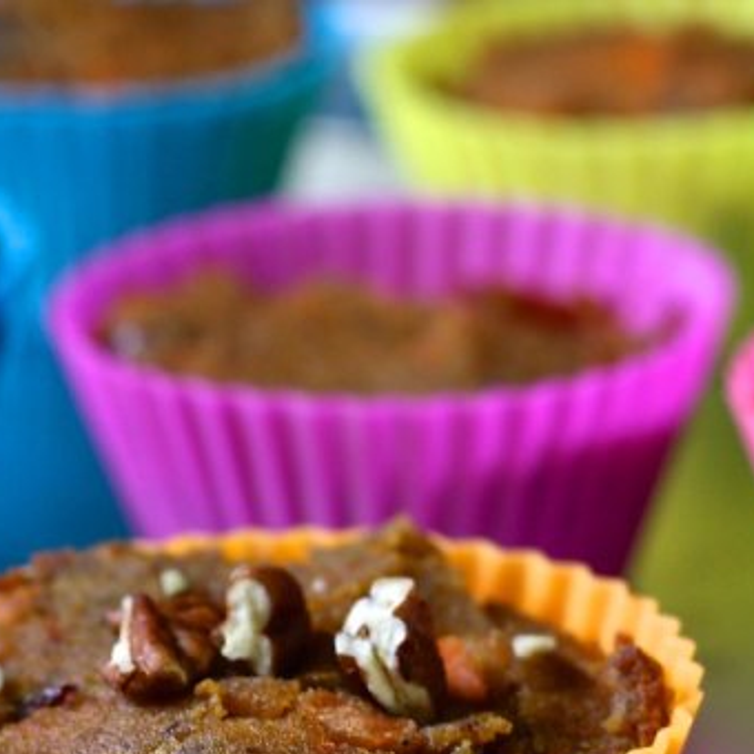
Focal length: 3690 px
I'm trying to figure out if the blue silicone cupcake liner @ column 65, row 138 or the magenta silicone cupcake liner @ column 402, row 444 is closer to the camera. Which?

The magenta silicone cupcake liner.

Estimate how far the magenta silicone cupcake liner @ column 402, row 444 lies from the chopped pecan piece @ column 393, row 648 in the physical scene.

Roughly 82 mm.

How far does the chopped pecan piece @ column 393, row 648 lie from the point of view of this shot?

Roughly 302 mm.

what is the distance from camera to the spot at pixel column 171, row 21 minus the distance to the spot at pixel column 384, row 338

Roughly 113 mm.

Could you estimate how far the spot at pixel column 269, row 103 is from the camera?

Roughly 498 mm.

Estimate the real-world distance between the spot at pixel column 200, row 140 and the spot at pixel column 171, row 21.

Roughly 36 mm.

